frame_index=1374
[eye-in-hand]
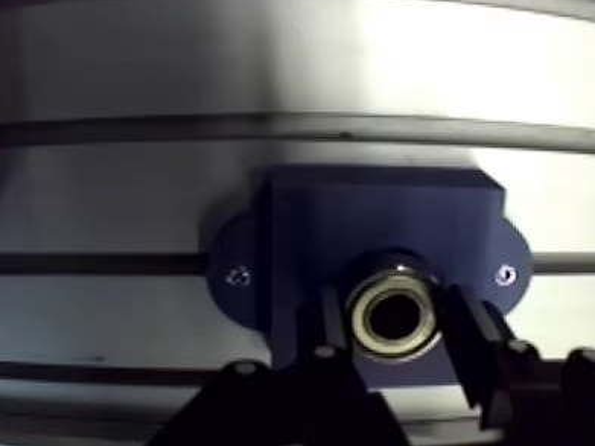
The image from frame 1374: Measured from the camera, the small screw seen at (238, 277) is 8 in away.
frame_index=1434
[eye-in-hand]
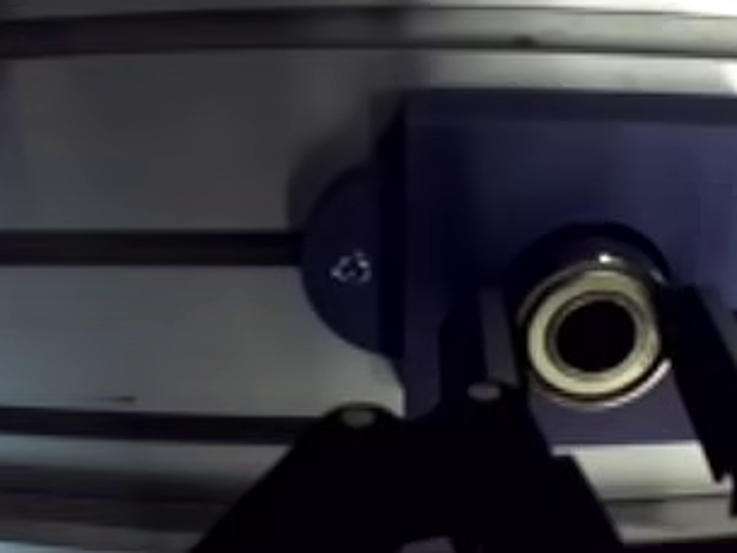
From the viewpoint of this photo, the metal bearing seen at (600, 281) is 7 in away.
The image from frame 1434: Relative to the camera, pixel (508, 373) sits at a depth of 6 in.
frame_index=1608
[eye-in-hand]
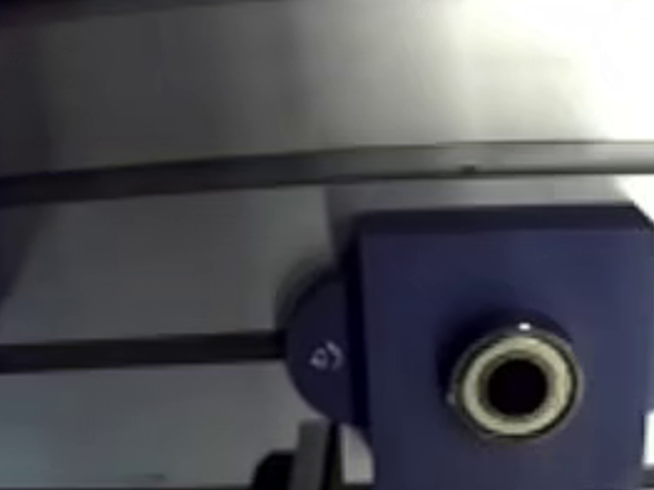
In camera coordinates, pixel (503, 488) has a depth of 10 in.
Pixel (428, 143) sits 10 in from the camera.
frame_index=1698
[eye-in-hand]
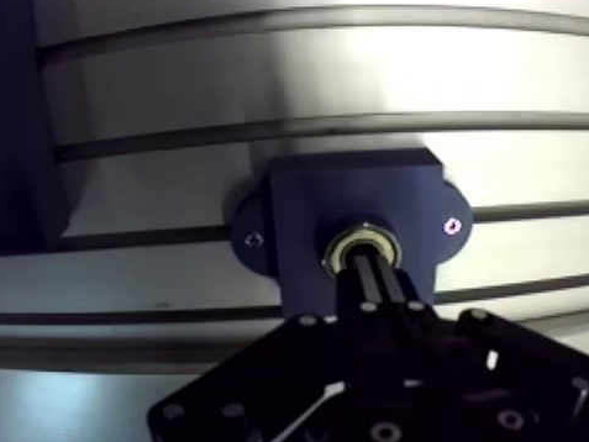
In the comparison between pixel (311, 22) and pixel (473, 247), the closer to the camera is pixel (311, 22).
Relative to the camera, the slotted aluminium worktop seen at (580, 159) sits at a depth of 9 in.
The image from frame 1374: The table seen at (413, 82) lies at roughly 7 in from the camera.
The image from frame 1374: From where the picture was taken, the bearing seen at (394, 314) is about 7 in away.
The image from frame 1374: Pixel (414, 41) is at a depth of 7 in.
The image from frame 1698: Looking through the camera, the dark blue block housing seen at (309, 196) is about 8 in away.
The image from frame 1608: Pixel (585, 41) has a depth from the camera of 9 in.
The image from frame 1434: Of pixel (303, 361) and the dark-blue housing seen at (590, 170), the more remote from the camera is pixel (303, 361).
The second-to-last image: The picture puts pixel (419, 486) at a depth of 10 in.
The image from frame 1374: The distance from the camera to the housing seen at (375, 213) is 7 in.
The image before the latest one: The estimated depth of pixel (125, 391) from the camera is 11 in.
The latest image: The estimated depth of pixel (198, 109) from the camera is 8 in.
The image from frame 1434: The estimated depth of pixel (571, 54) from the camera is 7 in.
